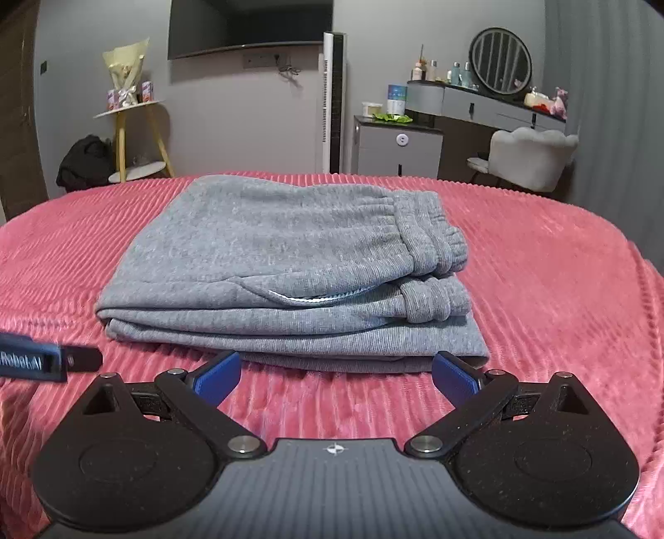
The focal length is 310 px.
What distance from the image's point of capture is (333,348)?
20.4 centimetres

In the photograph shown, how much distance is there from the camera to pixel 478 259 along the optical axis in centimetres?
35.9

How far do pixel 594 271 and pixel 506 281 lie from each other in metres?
0.193

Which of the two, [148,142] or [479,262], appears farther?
[148,142]

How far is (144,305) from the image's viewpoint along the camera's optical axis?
199mm

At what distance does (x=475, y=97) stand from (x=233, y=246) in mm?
1472

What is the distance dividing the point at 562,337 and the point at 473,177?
148.1cm

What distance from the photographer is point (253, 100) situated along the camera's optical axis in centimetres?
157.8

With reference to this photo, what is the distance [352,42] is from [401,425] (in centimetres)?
184.5

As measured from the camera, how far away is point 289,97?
5.199ft

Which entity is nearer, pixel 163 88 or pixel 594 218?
pixel 594 218

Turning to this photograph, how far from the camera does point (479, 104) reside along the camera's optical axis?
1.206 meters

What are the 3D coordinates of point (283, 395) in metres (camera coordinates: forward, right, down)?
(0.201, -0.038, 0.077)

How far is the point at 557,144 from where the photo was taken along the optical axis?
3.307 ft

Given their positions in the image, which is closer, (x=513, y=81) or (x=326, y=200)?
(x=326, y=200)

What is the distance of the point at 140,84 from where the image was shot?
48.42 inches

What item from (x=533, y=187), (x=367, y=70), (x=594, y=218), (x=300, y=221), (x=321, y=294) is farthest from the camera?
(x=367, y=70)

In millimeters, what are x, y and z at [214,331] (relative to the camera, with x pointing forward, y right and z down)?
(202, -86, 33)

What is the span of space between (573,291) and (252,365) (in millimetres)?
377

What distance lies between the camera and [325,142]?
148.6 cm

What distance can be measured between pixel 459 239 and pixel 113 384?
234 mm

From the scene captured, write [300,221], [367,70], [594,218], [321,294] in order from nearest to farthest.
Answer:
[321,294] < [300,221] < [594,218] < [367,70]

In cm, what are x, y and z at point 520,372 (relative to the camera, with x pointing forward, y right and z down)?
(21.1, 14.8, 7.1)
